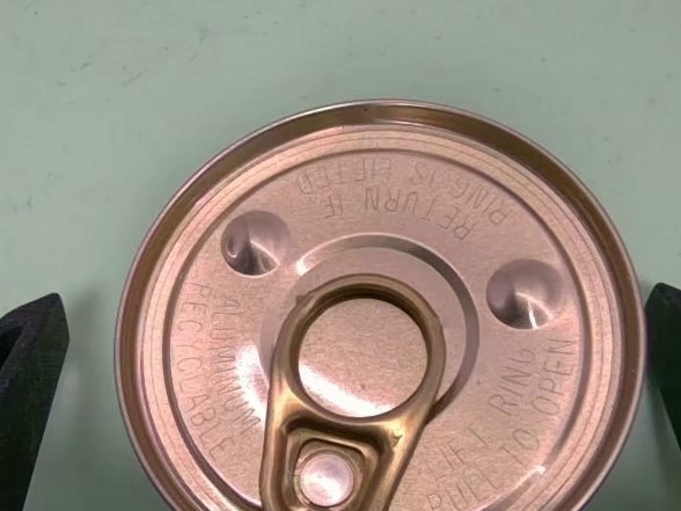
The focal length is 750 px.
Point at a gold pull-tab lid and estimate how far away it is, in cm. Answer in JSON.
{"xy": [353, 451], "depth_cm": 9.3}
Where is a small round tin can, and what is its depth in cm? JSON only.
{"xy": [379, 337], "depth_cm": 9.7}
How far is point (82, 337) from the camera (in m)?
0.142
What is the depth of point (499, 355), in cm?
9.4
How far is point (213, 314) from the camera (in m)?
0.101
